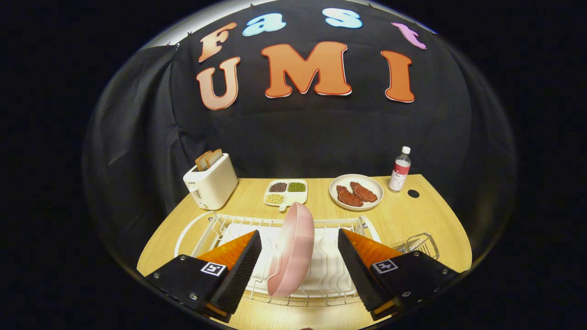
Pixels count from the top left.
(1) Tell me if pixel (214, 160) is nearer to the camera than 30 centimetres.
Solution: Nope
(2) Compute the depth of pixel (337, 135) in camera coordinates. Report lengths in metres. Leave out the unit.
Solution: 0.593
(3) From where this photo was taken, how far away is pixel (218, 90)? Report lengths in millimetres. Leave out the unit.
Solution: 542
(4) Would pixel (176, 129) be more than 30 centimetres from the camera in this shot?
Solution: Yep
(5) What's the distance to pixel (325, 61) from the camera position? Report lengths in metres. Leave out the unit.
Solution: 0.421
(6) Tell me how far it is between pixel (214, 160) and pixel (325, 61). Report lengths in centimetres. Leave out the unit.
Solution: 60.3
